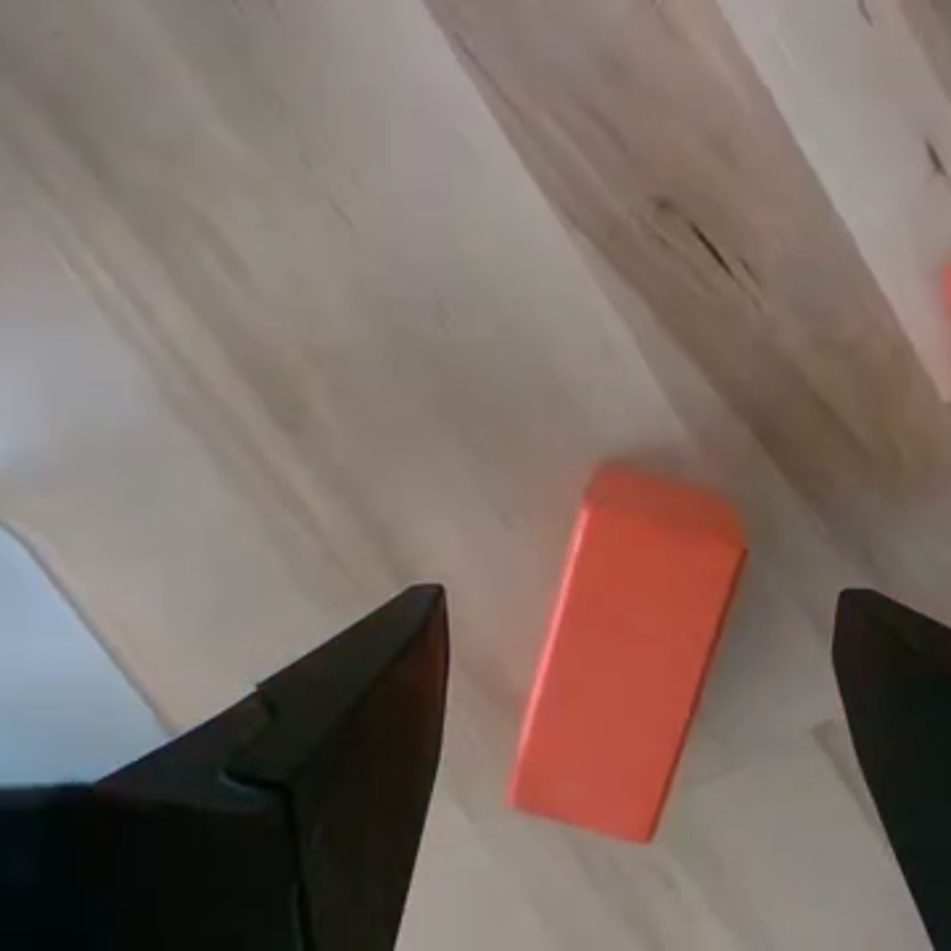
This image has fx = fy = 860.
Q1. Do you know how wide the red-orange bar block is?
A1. The red-orange bar block has a width of 2.8 cm.

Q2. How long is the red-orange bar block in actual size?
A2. Based on the photo, the length of the red-orange bar block is estimated at 6.5 cm.

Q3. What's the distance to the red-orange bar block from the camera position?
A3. The z-distance from the camera to the red-orange bar block is 14.5 cm.

